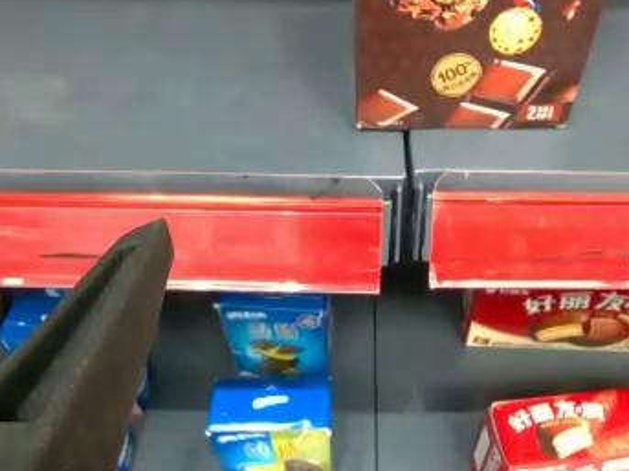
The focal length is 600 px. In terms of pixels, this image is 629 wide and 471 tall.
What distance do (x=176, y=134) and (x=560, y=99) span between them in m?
0.160

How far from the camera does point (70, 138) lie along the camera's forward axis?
26.9 cm

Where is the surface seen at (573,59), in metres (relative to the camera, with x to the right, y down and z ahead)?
(0.098, -0.067, 0.226)

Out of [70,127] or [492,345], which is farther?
[492,345]

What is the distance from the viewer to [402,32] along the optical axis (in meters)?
0.223

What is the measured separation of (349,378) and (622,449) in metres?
0.264

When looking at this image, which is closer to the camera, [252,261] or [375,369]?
[252,261]

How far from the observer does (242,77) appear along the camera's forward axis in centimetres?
29.3

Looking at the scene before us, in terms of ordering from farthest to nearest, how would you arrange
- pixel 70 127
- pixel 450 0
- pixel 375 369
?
pixel 375 369, pixel 70 127, pixel 450 0

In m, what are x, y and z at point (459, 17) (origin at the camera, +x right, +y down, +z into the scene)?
(0.052, -0.078, 0.218)

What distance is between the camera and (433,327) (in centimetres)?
65.1

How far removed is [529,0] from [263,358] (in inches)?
16.91

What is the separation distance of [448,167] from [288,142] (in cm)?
6.8

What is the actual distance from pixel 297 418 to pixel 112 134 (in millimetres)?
277

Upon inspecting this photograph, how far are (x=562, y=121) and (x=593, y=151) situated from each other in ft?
0.058

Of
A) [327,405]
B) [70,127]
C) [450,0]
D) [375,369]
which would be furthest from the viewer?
[375,369]

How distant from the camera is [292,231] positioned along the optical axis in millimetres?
243

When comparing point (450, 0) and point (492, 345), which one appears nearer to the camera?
point (450, 0)

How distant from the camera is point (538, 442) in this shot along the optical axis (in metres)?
0.472

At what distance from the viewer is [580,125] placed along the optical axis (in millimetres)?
253

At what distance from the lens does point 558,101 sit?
0.240m

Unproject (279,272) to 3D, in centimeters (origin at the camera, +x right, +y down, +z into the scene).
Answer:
(-1.4, 1.5, 25.2)

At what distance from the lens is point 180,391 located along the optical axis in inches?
23.57
